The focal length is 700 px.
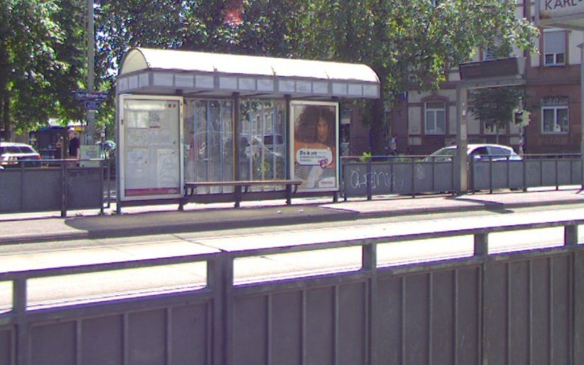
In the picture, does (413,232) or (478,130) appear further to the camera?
(478,130)

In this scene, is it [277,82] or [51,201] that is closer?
[51,201]

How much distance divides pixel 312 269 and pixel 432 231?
4195 millimetres

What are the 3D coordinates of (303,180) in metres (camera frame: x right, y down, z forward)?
(0.19, -0.06, 15.16)

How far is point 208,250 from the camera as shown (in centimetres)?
975

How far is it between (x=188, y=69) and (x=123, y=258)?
402 centimetres

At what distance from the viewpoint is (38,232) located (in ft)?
33.0

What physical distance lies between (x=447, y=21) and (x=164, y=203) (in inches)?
723

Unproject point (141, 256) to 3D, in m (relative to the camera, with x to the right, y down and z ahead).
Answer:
(-1.99, 0.94, 9.09)

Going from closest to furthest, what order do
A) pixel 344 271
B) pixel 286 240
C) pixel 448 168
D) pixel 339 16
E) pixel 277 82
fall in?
pixel 344 271
pixel 286 240
pixel 277 82
pixel 448 168
pixel 339 16

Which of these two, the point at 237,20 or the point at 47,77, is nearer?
the point at 237,20

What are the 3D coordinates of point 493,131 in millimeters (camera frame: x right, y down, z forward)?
(10704, -2755, 39540)

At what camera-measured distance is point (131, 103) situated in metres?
12.6

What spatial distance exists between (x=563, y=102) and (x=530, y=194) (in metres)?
26.1

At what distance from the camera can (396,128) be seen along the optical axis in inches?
1736

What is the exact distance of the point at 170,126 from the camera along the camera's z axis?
43.1 ft

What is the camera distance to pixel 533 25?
579cm

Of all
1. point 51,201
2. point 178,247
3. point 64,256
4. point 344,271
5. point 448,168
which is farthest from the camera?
point 448,168

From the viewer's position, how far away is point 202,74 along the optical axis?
39.5 feet

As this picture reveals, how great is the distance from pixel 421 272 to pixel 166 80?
18.1ft

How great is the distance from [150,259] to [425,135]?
3655 cm

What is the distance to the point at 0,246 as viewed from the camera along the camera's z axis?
9.44 m

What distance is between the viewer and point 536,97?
4243 cm
